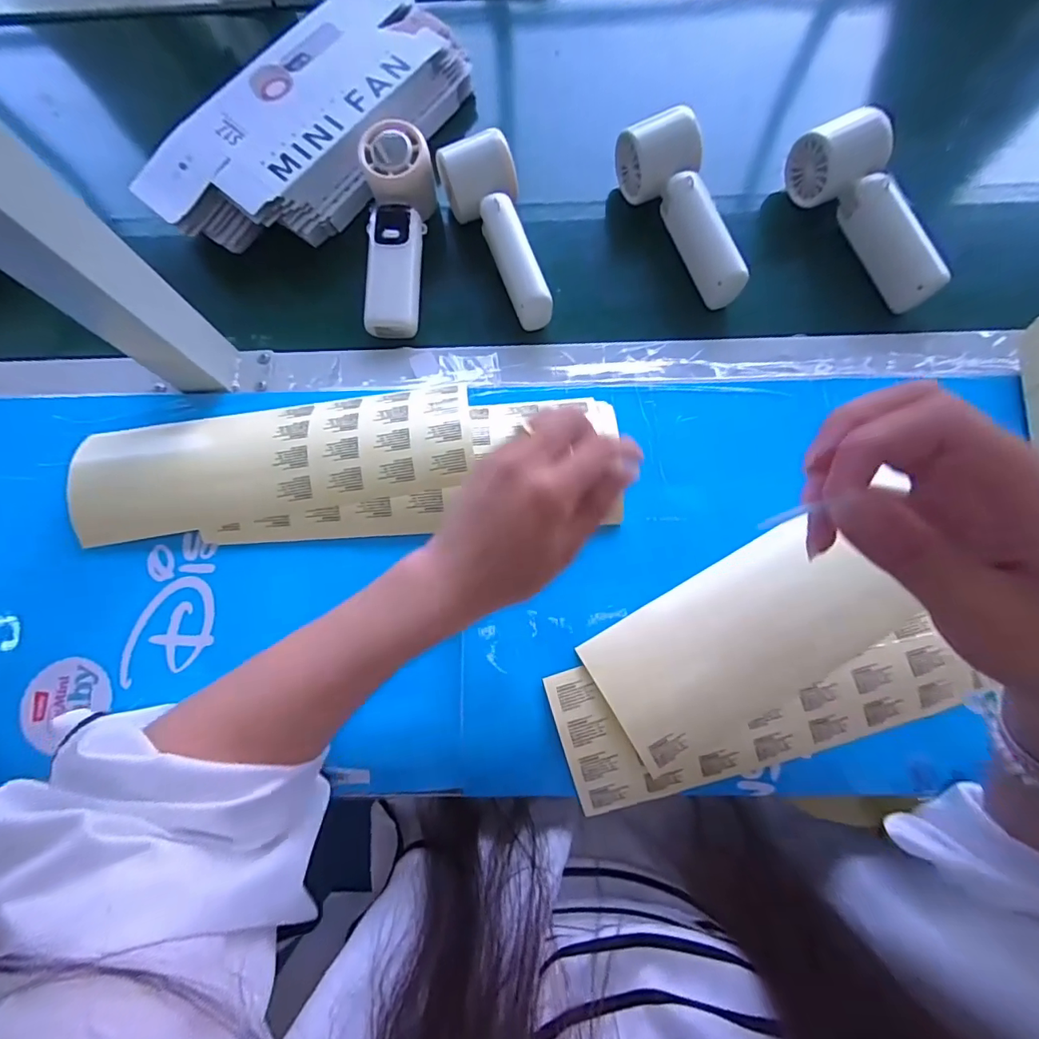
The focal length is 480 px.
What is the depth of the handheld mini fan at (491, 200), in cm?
39.5
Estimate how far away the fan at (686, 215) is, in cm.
39.1
